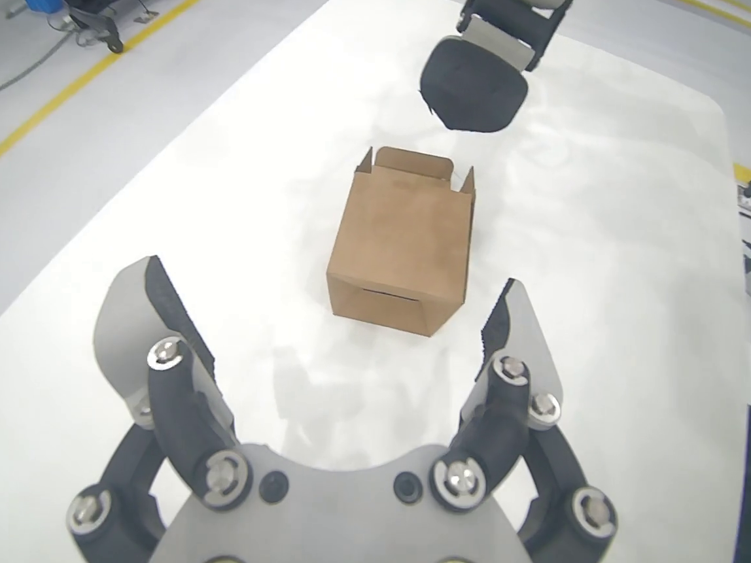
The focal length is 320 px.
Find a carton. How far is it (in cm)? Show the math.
Pixel: (405, 242)
Opposite edges: (340, 225), (469, 255)
Size in the image = √((469 - 340)² + (255 - 225)²) = 132 px
Real size ≈ 8.1 cm
Depth = focal length · real size / size in the image = 320 · 8.1 / 132 = 19.6 cm
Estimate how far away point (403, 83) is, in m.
0.383
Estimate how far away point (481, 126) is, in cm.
18.1
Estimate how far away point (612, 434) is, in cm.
21.6
